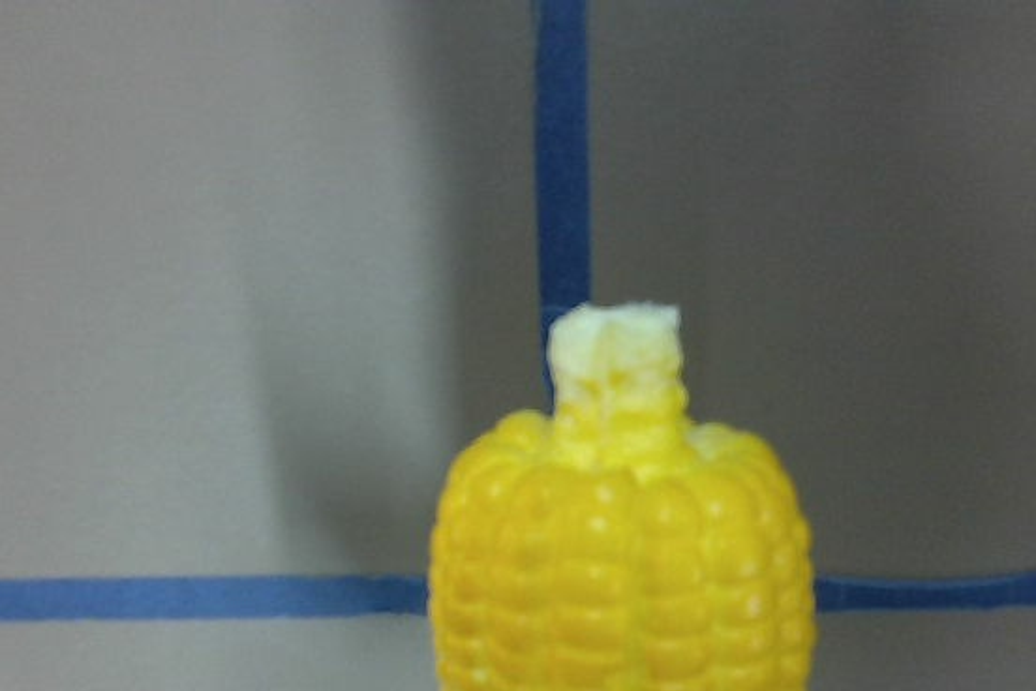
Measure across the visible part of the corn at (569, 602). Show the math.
True size ≈ 4.7 cm
Edge pixels: (430, 602), (811, 602)
Size in the image = 811 - 430 = 381 px
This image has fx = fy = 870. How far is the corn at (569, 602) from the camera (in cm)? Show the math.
Depth = focal length · true size / size in the image = 870 · 4.7 / 381 = 10.7 cm
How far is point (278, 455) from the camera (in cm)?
17.8
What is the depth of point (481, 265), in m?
0.168
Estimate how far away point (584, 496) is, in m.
0.100
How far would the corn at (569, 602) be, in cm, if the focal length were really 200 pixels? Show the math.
Depth = focal length · true size / size in the image = 200 · 4.7 / 381 = 2.5 cm
